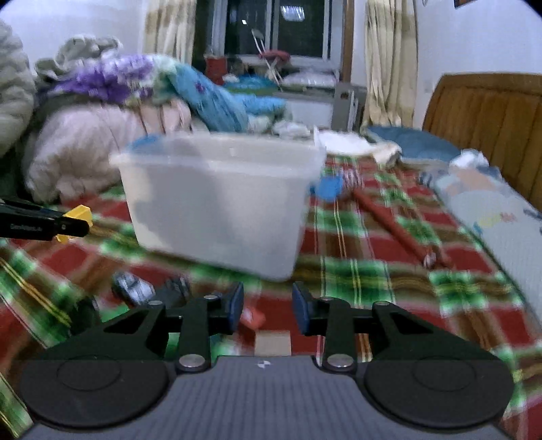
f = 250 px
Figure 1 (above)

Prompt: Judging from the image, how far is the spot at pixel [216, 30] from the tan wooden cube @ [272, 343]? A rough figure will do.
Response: Roughly 325 centimetres.

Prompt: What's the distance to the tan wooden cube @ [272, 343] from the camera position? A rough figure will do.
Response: Approximately 19 centimetres.

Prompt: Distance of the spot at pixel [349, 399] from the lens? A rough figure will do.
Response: Depth: 4 centimetres.

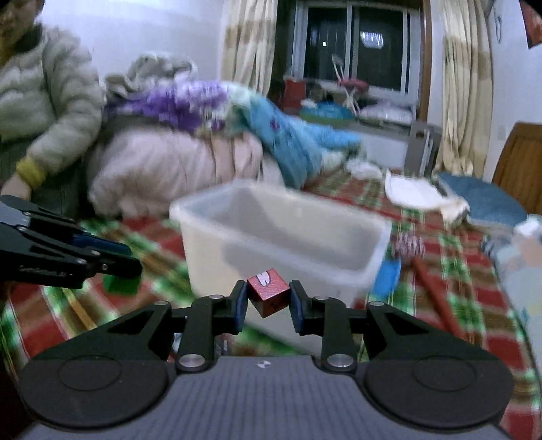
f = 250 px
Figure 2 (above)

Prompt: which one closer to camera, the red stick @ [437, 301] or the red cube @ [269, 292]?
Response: Going with the red cube.

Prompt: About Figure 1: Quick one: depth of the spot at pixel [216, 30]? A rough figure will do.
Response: Approximately 228 centimetres.

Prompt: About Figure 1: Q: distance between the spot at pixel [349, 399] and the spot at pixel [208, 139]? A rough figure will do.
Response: roughly 43 centimetres

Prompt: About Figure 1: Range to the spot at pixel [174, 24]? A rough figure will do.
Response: Roughly 162 centimetres.

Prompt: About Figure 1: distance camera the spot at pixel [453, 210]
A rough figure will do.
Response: Depth: 50 centimetres.

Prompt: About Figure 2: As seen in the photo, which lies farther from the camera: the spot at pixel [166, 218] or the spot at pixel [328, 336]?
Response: The farther one is the spot at pixel [166, 218].

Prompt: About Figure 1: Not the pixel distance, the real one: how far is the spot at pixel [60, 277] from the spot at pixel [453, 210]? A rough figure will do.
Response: Around 80 centimetres, point to point.

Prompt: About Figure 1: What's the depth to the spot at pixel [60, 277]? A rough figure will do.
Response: I'd estimate 26 centimetres.

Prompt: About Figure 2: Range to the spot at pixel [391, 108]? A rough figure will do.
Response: 198 centimetres, roughly.

